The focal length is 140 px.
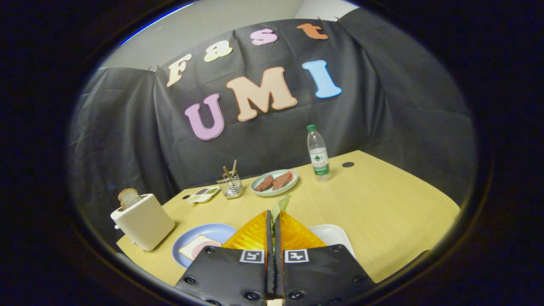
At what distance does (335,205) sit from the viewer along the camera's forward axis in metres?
0.35

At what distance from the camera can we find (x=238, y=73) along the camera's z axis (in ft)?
2.40

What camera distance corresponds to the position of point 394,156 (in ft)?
2.23

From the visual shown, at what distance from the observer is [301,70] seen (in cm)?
68.9

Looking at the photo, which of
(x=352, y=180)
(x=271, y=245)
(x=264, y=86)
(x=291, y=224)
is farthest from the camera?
(x=264, y=86)

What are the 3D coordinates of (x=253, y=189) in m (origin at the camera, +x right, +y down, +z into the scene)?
(-0.094, 0.152, 0.572)

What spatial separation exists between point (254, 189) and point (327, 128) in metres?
0.57

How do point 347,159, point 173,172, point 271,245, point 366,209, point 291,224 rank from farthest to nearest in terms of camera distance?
point 173,172 → point 347,159 → point 366,209 → point 291,224 → point 271,245

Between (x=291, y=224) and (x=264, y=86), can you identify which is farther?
(x=264, y=86)

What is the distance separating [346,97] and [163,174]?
1.42 metres

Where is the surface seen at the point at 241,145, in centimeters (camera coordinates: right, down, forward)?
(-21.3, -9.6, 86.1)

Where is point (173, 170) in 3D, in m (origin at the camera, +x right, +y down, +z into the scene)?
(-0.821, 0.109, 0.906)

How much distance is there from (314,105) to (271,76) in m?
0.34

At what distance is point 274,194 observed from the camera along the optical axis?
49.9 cm

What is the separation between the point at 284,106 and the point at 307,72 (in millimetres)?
312

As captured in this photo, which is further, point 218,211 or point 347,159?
point 347,159

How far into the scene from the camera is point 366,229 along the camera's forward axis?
211 mm

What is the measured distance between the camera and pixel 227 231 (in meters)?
0.31

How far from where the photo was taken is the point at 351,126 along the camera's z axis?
0.72 meters

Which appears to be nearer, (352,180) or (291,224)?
(291,224)

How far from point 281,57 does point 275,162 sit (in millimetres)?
807

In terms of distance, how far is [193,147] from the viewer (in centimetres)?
89.1

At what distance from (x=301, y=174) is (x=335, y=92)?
1.975 ft
